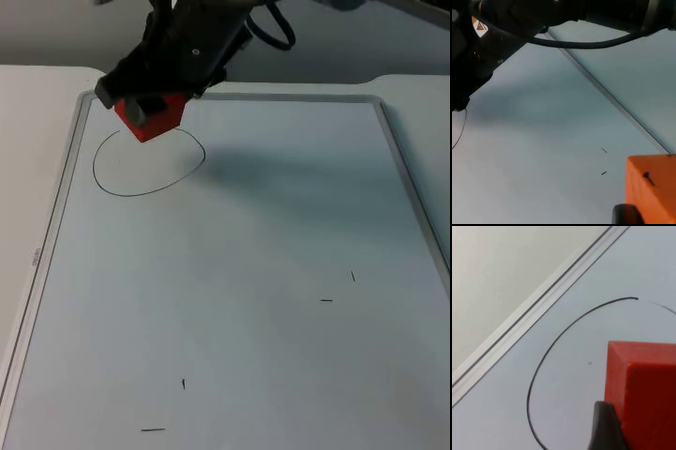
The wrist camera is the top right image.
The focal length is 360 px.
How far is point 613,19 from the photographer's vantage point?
1.052 feet

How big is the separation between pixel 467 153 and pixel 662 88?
381 mm

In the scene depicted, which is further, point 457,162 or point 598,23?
point 457,162

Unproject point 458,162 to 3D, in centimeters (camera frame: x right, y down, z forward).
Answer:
(-14.5, 7.0, 51.1)

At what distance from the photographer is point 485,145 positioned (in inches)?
21.08

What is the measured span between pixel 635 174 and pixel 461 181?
1.387 feet

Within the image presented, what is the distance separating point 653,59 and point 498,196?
1.428ft

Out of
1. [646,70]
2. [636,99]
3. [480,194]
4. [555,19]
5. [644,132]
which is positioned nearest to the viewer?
[555,19]

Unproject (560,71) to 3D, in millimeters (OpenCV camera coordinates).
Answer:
(-6, -74, 668)

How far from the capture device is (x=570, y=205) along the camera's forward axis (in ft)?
1.631

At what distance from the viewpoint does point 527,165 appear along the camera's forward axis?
52.5 centimetres

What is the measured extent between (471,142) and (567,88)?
197 millimetres

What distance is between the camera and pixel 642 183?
3.98 inches

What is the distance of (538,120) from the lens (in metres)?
0.584

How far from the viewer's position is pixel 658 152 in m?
0.586

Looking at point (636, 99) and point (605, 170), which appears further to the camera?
point (636, 99)

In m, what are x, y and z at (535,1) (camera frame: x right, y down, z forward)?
(-0.024, -0.093, 0.318)

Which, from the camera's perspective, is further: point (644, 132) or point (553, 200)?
point (644, 132)

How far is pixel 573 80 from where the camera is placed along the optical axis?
25.93 inches

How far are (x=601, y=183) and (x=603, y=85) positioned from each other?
213mm

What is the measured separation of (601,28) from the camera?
788 mm

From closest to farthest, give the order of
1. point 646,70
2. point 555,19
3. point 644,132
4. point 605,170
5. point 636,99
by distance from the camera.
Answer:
point 555,19, point 605,170, point 644,132, point 636,99, point 646,70
